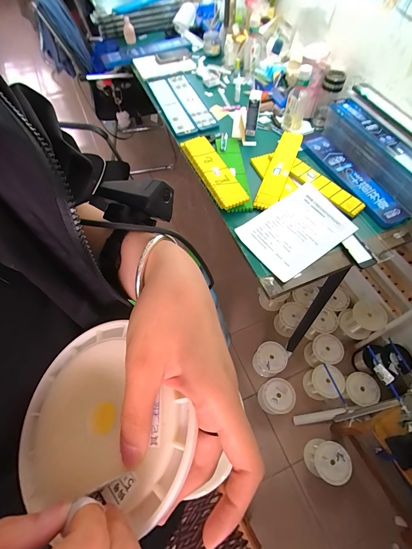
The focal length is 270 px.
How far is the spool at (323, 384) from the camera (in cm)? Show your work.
Edges: (302, 382), (345, 382)
Actual size ≈ 19.0 cm
Apparent size = 345 − 302 = 43 px
Distance = focal length × actual size / apparent size = 270 × 19.0 / 43 = 119.3 cm
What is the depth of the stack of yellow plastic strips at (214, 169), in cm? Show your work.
Edges: (189, 139), (237, 206)
Actual size ≈ 26.4 cm
Apparent size = √((237 − 189)² + (206 − 139)²) = 82 px
Distance = focal length × actual size / apparent size = 270 × 26.4 / 82 = 86.9 cm
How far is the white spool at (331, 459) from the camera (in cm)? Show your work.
Edges: (304, 462), (351, 462)
Actual size ≈ 18.7 cm
Apparent size = 351 − 304 = 47 px
Distance = focal length × actual size / apparent size = 270 × 18.7 / 47 = 107.4 cm
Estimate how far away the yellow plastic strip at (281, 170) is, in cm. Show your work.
Edges: (292, 132), (263, 210)
Actual size ≈ 26.8 cm
Apparent size = √((292 − 263)² + (210 − 132)²) = 83 px
Distance = focal length × actual size / apparent size = 270 × 26.8 / 83 = 87.2 cm
